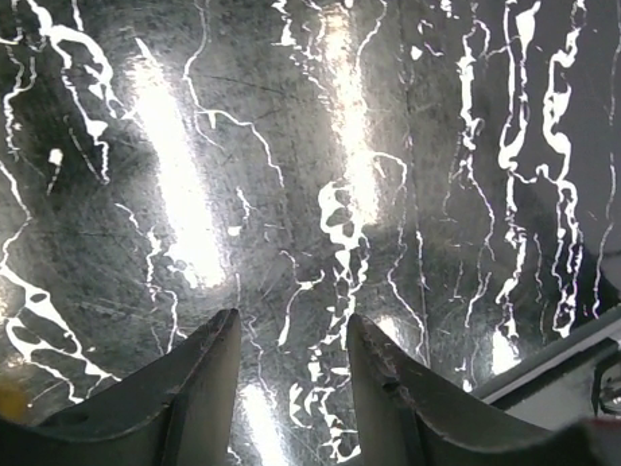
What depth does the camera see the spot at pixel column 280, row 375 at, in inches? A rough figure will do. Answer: approx. 12 in
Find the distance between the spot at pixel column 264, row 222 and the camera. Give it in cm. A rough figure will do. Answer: approx. 28 cm
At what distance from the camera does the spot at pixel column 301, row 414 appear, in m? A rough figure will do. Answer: approx. 0.33 m
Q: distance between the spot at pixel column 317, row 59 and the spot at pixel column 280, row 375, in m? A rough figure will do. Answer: approx. 0.18 m
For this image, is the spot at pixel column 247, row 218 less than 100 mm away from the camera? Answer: no
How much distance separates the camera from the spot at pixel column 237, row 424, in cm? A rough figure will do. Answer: approx. 31 cm
